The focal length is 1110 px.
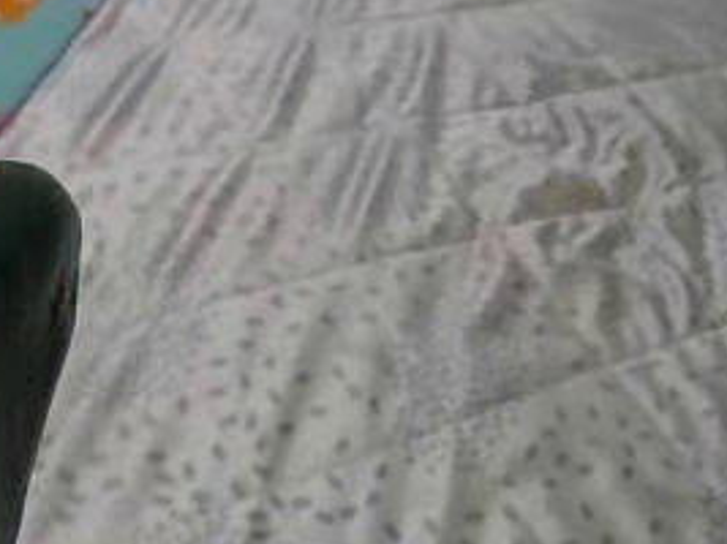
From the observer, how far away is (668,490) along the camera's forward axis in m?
0.502

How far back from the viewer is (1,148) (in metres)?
0.531

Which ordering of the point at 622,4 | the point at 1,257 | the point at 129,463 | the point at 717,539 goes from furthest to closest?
the point at 622,4 → the point at 717,539 → the point at 129,463 → the point at 1,257

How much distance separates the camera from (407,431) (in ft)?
1.588

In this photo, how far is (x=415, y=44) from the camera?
692 mm

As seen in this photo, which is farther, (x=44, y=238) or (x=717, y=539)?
(x=717, y=539)

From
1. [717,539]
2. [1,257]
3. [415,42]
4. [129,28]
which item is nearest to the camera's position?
[1,257]

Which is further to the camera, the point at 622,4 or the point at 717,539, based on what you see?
the point at 622,4

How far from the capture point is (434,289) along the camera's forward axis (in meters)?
0.548

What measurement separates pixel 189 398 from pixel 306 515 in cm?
7.0

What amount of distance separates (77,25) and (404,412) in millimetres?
293

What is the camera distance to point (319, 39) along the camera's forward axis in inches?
26.29

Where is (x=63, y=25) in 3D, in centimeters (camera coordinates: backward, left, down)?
(-60.6, 16.7, -13.8)

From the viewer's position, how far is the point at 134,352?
47.3cm

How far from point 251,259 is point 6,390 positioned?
446mm

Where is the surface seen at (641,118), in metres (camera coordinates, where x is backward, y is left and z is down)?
(-0.707, -0.180, -0.100)

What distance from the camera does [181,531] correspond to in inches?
16.69

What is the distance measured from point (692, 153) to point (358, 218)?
0.252 meters

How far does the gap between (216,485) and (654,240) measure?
0.305 metres

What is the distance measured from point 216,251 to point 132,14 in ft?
0.619

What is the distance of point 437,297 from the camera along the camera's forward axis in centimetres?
54.5

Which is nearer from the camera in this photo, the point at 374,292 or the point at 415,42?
the point at 374,292

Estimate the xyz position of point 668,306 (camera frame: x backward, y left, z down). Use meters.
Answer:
(-0.588, -0.162, 0.018)
